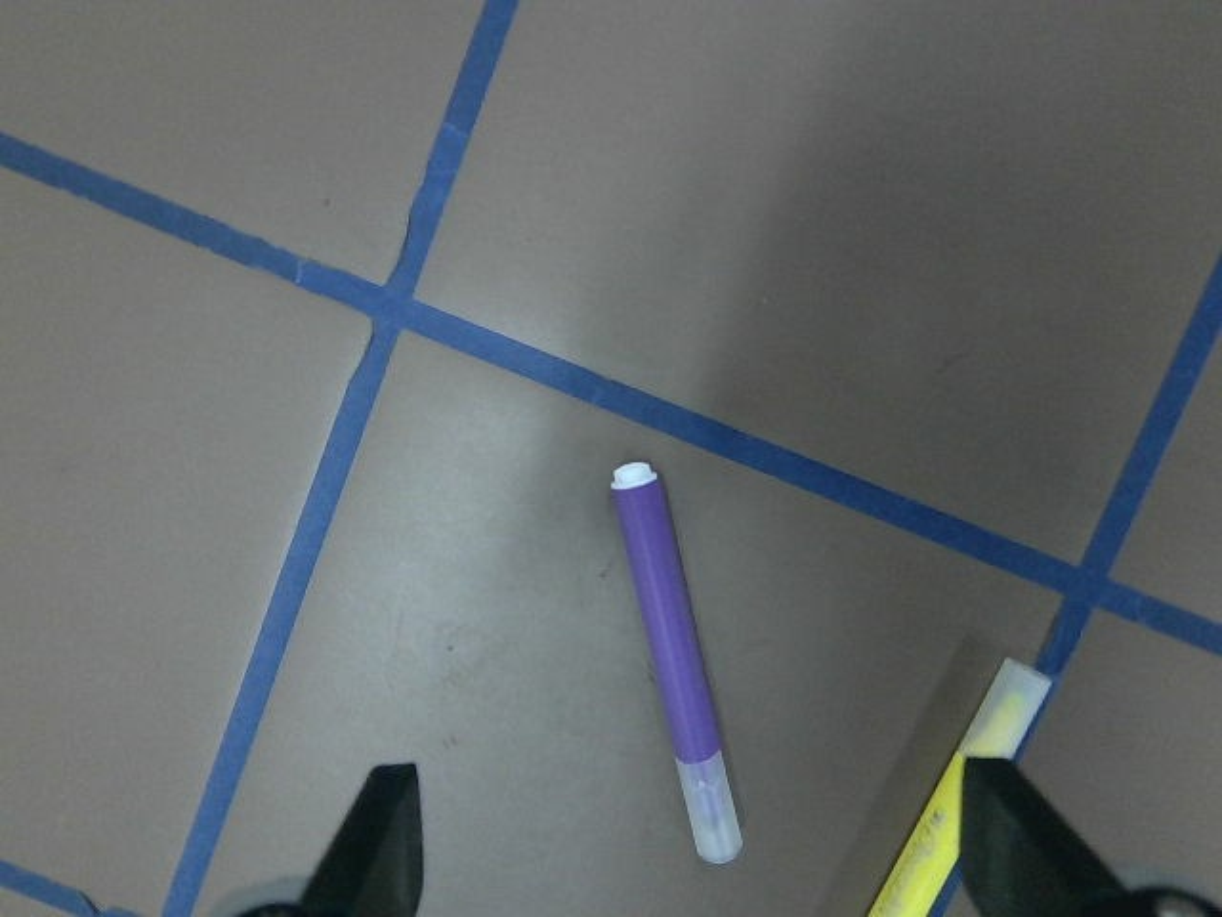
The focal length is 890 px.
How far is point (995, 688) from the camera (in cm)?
28.1
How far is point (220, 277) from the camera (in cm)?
27.4
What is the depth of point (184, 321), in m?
0.28
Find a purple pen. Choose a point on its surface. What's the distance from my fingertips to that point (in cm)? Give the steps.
Where the fingertips would meet: pixel (684, 779), depth ~ 16.0 cm
Purple pen: pixel (673, 656), depth ~ 27.6 cm
Forward = object depth - fingertip depth = 27.6 - 16.0 = 11.6 cm
Right of the fingertips ~ 0.5 cm
Down from the fingertips ~ 0.3 cm
Total distance = sqrt(forward**2 + right**2 + down**2) = sqrt(11.6**2 + 0.5**2 + 0.3**2) = 11.6 cm
